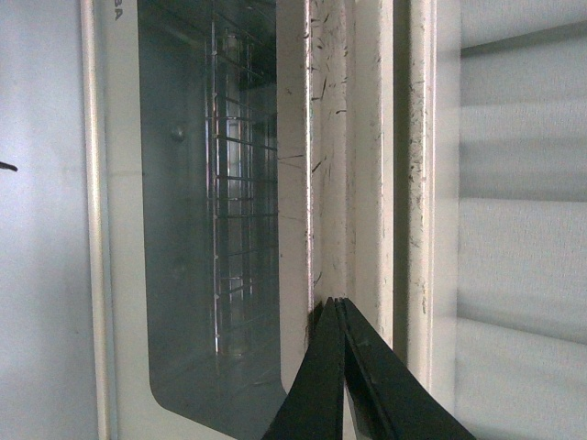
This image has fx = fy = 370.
farther from camera: point <519, 294> or point <38, 390>?
Answer: point <519, 294>
farther from camera: point <474, 177> or point <375, 248>?
Answer: point <474, 177>
farther from camera: point <294, 123> or point <97, 137>?
Answer: point <97, 137>
